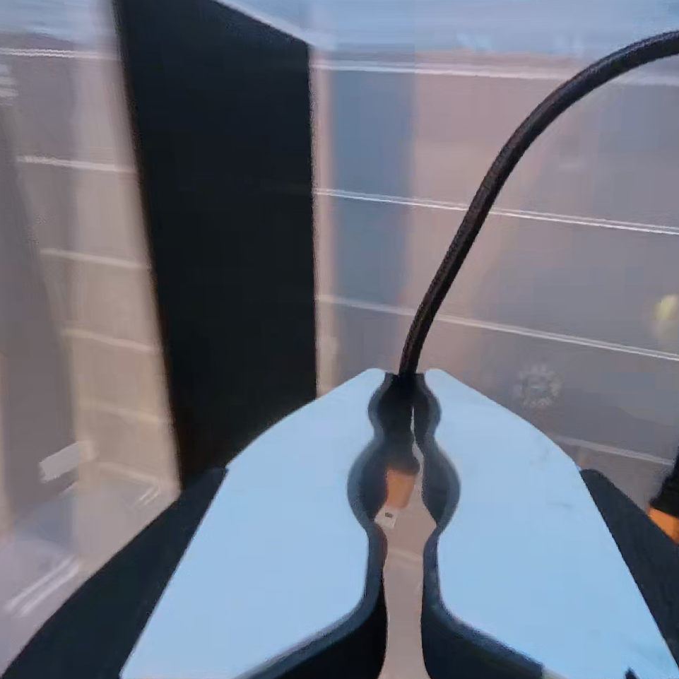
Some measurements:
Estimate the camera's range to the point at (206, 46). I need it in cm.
13.6 centimetres.
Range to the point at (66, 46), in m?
0.219 metres.
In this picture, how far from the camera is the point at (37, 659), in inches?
2.6 inches.
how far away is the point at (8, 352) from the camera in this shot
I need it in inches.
9.9 inches.
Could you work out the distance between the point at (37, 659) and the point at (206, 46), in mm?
121 millimetres.
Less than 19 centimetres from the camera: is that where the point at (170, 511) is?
Yes.
